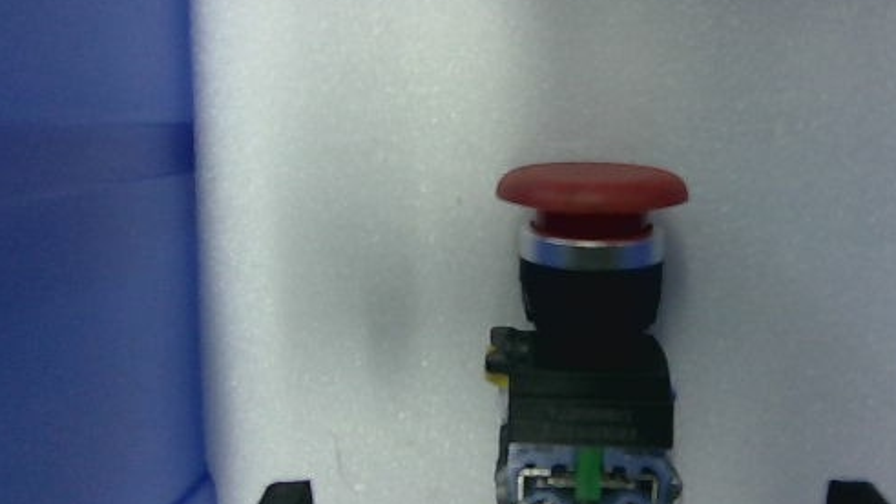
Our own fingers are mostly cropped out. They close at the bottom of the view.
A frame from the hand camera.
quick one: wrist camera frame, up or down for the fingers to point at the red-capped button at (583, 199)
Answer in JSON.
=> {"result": "up"}
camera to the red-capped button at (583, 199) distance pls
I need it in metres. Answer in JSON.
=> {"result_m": 0.159}
